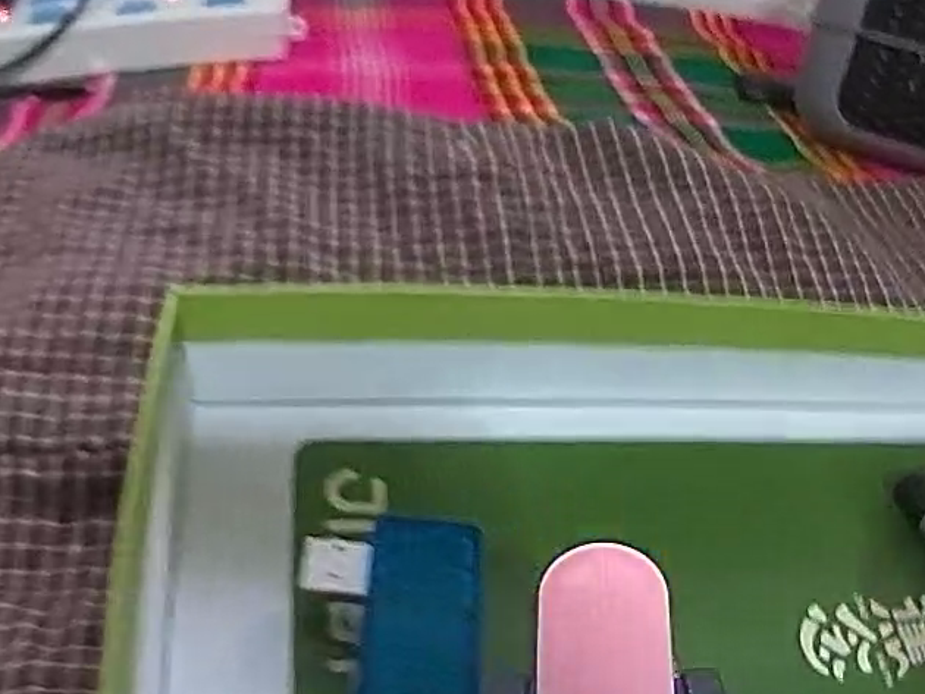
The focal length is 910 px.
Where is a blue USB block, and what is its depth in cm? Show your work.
Position in the image: (416, 688)
Edge pixels: (360, 652), (480, 659)
Span in the image = √((480 − 360)² + (659 − 652)²) = 120 px
Real span ≈ 2.1 cm
Distance = focal length × real span ÷ span in the image = 910 × 2.1 ÷ 120 = 15.9 cm
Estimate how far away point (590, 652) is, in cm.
11.3
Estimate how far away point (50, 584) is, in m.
0.165
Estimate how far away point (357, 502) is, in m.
0.189
